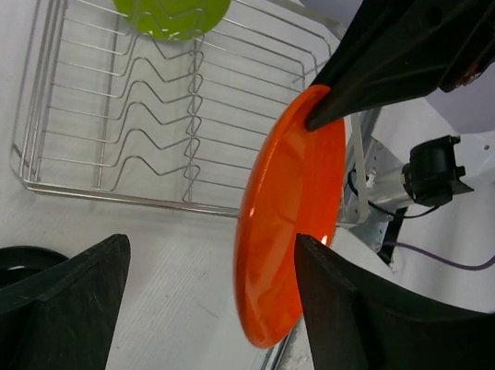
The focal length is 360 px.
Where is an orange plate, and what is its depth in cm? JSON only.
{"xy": [292, 216], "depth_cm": 23.3}
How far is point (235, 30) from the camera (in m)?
0.57
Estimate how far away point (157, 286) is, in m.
0.42
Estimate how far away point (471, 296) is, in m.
0.69
